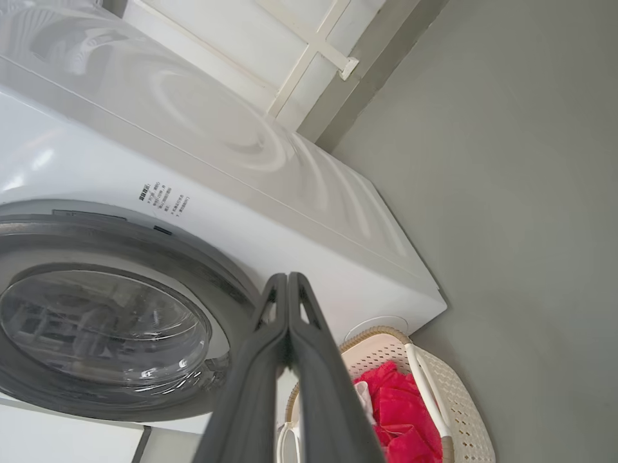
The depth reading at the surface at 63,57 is 13.6 in.
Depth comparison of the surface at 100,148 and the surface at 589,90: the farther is the surface at 589,90.
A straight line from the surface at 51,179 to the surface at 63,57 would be 6.5 in long.
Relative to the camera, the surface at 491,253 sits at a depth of 21.2 in.
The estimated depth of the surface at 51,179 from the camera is 11.9 in.
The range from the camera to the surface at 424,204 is 27.5 in.
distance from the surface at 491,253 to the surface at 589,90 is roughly 11.5 in
